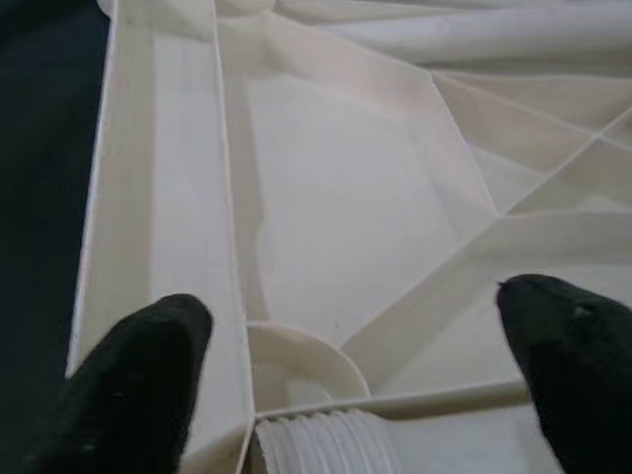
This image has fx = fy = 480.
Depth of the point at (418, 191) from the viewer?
21.2 cm
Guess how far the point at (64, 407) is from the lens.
6.2 cm
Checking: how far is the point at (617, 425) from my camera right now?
6.6 cm
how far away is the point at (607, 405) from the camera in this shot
6.8 cm
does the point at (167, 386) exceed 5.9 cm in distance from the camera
yes
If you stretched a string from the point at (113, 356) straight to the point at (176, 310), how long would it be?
1.7 cm
